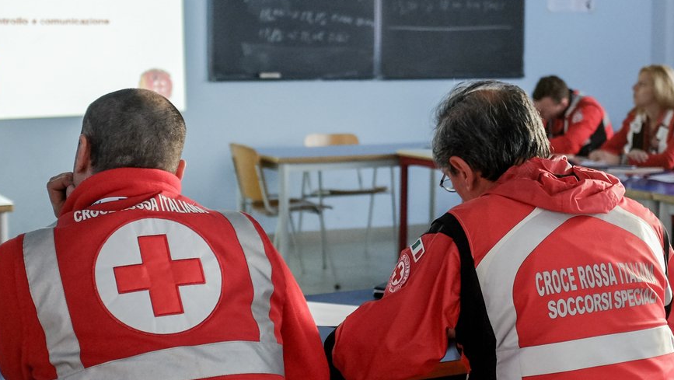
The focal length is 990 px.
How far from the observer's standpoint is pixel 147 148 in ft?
4.81

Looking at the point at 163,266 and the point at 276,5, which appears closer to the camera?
the point at 163,266

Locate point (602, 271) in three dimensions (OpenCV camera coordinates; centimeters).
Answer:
(40, 12, 150)

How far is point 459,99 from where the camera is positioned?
67.0 inches

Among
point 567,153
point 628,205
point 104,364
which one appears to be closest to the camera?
point 104,364

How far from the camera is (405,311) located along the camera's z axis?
1506 millimetres

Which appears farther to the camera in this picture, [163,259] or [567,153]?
[567,153]

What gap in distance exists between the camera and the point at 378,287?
218cm

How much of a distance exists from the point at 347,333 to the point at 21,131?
442cm

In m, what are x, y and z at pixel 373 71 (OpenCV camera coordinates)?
(0.24, -0.78, 6.54)

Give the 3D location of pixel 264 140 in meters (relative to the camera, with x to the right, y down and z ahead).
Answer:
(-0.46, -0.32, 6.31)

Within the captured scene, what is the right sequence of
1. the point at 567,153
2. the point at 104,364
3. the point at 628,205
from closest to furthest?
the point at 104,364 < the point at 628,205 < the point at 567,153

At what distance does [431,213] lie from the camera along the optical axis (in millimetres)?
6507

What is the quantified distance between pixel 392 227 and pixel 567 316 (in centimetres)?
525

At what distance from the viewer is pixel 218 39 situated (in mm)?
6060

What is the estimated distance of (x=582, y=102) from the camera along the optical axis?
535cm

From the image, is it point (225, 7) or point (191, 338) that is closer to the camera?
point (191, 338)

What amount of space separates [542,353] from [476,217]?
0.22 meters

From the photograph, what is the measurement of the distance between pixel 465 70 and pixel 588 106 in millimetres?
1631

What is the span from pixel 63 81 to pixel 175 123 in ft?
13.6

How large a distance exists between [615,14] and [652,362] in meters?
6.28

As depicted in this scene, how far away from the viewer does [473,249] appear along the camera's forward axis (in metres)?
1.48

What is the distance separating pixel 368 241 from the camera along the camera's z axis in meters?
6.49
